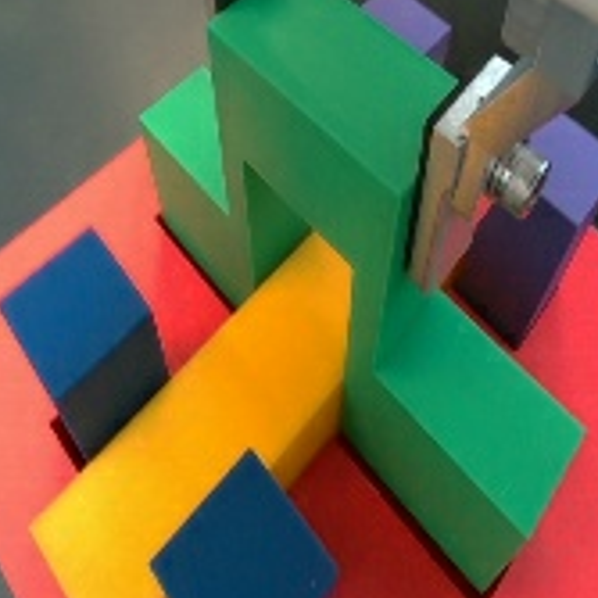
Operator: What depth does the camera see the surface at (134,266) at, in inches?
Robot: It's 8.8 inches away.
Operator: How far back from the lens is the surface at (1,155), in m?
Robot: It's roughly 0.317 metres from the lens.
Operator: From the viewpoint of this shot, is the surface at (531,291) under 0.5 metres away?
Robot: Yes.
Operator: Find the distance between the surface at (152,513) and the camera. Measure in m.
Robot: Roughly 0.155 metres.
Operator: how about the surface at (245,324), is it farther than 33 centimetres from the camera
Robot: No.
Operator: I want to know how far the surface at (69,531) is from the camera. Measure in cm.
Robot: Roughly 15.3 centimetres.
